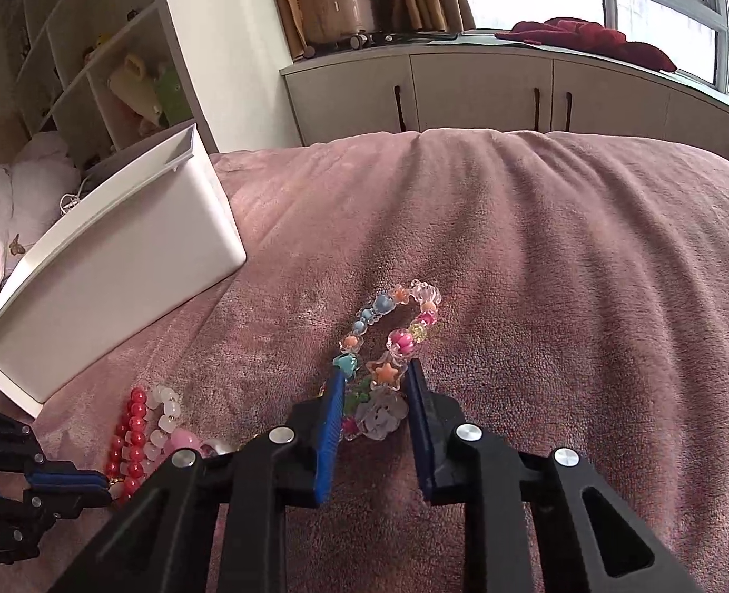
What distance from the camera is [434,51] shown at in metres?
0.60

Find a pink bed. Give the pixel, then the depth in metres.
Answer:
(561, 266), 0.146 metres

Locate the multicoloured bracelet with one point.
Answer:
(392, 330)

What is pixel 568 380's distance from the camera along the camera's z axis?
10.9cm

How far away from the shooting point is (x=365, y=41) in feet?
2.48

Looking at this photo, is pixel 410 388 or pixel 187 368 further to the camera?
pixel 187 368

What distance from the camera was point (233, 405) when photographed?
0.15 m

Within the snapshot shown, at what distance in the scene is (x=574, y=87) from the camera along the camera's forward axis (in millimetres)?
538

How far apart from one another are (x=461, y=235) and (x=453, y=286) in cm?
4.4

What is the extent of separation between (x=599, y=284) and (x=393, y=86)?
2.547 feet

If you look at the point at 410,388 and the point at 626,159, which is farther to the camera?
the point at 626,159

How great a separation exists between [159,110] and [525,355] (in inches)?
31.67

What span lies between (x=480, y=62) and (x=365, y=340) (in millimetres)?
764

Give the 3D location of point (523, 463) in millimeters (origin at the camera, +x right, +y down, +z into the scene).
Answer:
(42, 45, 71)

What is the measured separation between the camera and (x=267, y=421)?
142mm

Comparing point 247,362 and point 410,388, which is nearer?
point 410,388

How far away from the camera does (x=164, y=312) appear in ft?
0.73

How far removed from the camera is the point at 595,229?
0.16 meters

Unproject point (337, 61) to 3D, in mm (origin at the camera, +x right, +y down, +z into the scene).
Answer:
(-76, -610, 681)
